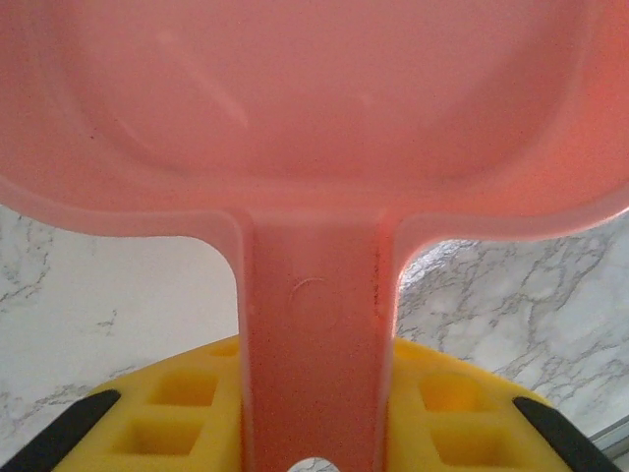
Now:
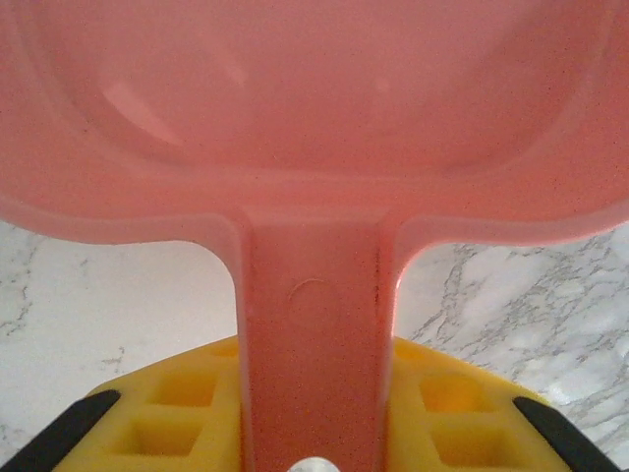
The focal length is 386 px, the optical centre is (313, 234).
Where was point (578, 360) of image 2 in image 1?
[491, 324]
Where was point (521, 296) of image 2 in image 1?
[430, 261]
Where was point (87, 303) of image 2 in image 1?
[92, 267]
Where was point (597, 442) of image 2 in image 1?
hidden
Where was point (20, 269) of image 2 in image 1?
[45, 238]
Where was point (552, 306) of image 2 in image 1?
[457, 271]
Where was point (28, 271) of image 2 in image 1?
[51, 239]
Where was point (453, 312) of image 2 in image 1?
hidden
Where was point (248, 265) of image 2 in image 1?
moved
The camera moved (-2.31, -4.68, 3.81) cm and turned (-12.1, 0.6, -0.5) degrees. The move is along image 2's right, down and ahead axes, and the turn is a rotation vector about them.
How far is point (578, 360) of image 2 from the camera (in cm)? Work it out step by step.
Match in image 1: (491, 324)
Lens distortion: small
With the camera's turn undone = (491, 324) rotated by (12.1, -0.6, 0.5) degrees = (481, 242)
Disparity in y = 242 - 360 = -118 px
Pixels from centre = 242 - 234 = 8 px
Depth = (focal length * move down - pixels from centre * move ahead) / disparity = (386 * (-4.68) - 8 * 3.81) / (-118) = (-1806.48 - 30.48) / (-118) = -1836.96 / (-118) = 15.6 cm
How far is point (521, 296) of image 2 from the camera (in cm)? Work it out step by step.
Match in image 1: (430, 261)
Lens distortion: small
With the camera's turn undone = (430, 261) rotated by (12.1, -0.6, 0.5) degrees = (427, 180)
Disparity in y = 180 - 296 = -116 px
Pixels from centre = 180 - 234 = -54 px
Depth = (focal length * move down - pixels from centre * move ahead) / disparity = (386 * (-4.68) - (-54) * 3.81) / (-116) = (-1806.48 - (-205.74)) / (-116) = -1600.74 / (-116) = 13.8 cm
